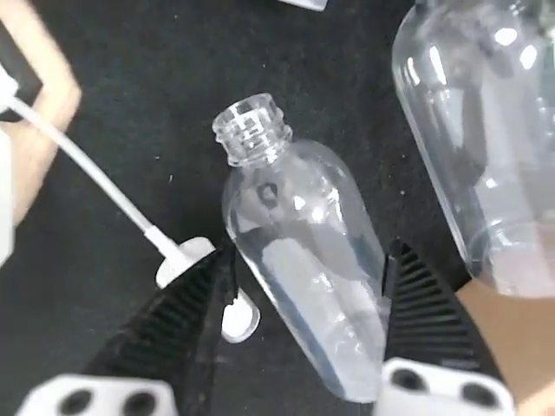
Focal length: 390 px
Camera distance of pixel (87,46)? 11.6 cm
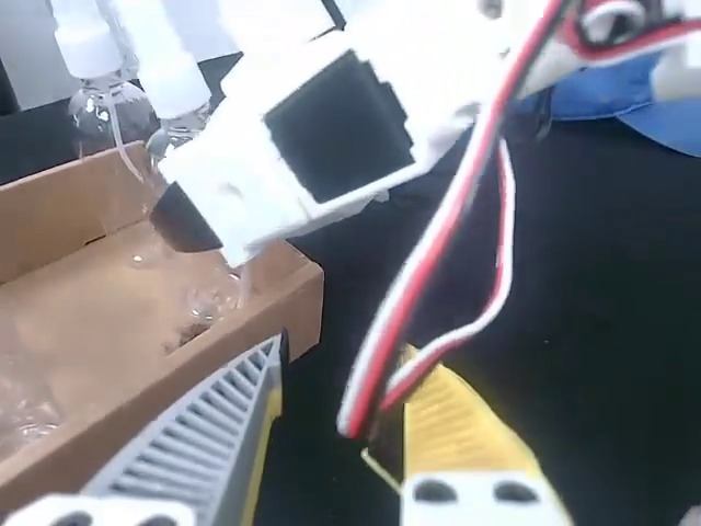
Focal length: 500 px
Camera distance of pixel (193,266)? 29.3 cm
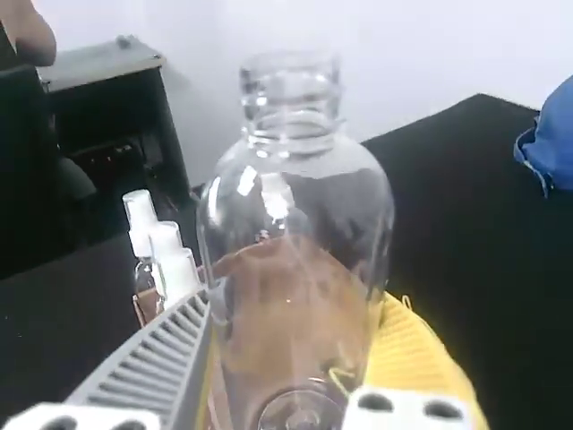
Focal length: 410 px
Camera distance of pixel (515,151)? 56.6 cm
